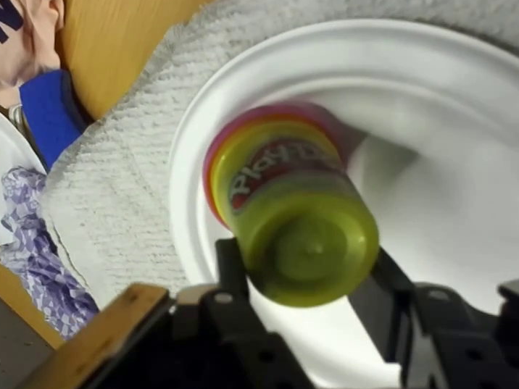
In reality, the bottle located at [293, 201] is 3.5 cm wide.
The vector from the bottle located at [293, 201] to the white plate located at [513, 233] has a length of 8.1 cm.
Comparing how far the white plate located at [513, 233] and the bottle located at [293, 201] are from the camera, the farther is the white plate.
